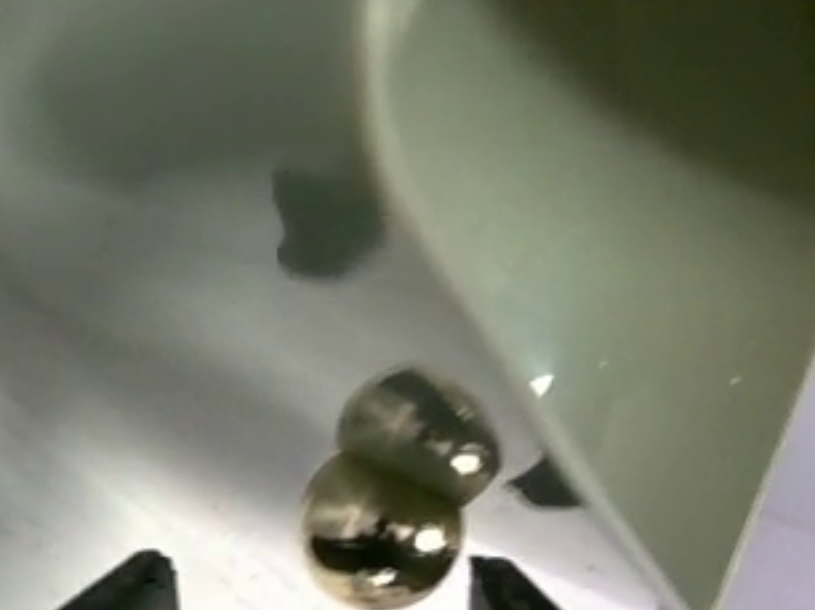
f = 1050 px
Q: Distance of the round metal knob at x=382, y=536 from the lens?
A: Looks like 14.0 centimetres.
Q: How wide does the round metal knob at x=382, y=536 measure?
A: Probably around 2.2 centimetres.
